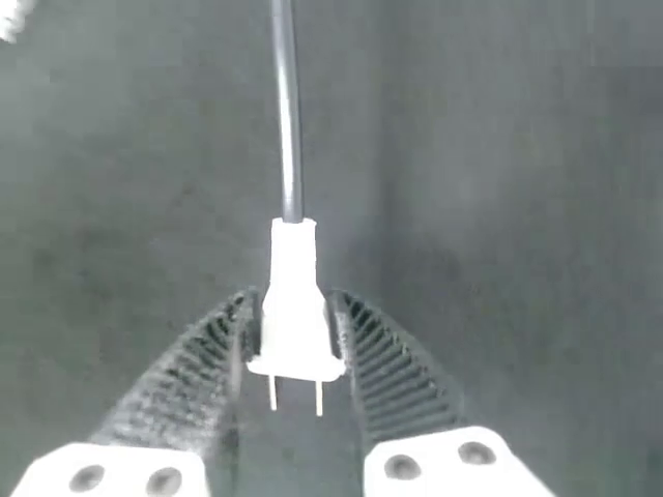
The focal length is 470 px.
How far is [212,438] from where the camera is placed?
80 millimetres

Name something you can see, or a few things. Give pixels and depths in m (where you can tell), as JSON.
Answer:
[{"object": "thin black cord", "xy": [287, 115]}, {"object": "small white two-prong plastic plug", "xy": [295, 260], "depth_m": 0.112}]

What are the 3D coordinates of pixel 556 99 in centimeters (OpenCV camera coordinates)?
(8.3, -5.1, 17.1)

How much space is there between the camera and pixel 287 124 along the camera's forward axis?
0.108 metres

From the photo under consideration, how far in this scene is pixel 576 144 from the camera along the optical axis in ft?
0.556

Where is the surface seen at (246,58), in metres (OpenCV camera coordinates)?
(-0.029, -0.067, 0.171)

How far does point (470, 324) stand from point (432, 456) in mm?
95

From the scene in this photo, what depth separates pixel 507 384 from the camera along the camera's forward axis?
162 millimetres

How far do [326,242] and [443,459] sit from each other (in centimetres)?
9.9

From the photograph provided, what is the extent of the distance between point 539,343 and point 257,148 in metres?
0.120

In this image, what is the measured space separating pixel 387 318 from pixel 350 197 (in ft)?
0.217

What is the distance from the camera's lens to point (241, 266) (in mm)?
164

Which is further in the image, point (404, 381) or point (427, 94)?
point (427, 94)

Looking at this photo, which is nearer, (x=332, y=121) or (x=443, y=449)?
(x=443, y=449)

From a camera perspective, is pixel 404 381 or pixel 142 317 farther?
pixel 142 317

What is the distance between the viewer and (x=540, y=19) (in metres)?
0.173

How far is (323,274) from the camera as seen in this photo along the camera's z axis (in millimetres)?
164

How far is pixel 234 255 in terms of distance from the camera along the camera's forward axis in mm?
165
